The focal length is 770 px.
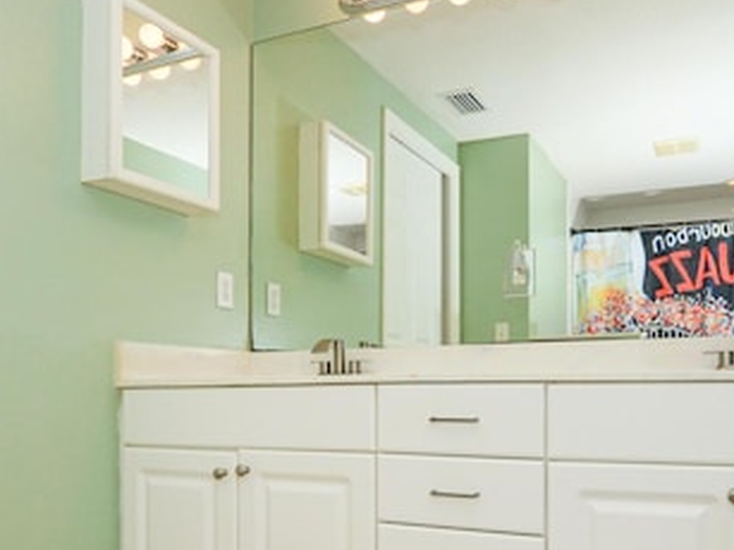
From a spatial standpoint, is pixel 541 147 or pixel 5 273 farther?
pixel 541 147

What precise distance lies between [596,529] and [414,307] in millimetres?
927

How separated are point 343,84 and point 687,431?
5.08 feet

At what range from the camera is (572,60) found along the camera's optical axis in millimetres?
2165

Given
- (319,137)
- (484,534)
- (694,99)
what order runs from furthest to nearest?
(319,137) → (694,99) → (484,534)

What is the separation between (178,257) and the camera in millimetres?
2273

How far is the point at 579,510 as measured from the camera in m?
1.49

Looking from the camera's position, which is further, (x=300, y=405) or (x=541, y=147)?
(x=541, y=147)

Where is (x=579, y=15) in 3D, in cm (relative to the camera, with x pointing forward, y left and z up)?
(215, -58, 70)

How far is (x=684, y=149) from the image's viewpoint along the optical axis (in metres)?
2.01

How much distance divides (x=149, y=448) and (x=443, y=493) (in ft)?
2.71

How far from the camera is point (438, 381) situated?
167 centimetres

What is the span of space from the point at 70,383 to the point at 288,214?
904mm

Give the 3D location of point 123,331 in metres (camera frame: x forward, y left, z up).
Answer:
(2.07, 0.65, -0.16)

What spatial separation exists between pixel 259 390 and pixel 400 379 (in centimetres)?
38

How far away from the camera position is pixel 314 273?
2.45m

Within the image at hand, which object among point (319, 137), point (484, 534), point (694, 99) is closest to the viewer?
point (484, 534)

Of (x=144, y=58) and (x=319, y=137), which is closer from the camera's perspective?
(x=144, y=58)

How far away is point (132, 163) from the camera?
2.05 metres

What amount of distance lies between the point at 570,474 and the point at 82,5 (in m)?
1.65

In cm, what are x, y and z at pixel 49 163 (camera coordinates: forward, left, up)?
(190, 77, 26)

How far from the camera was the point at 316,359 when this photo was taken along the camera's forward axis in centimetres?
235

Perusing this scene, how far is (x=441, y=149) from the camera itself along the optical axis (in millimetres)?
2271
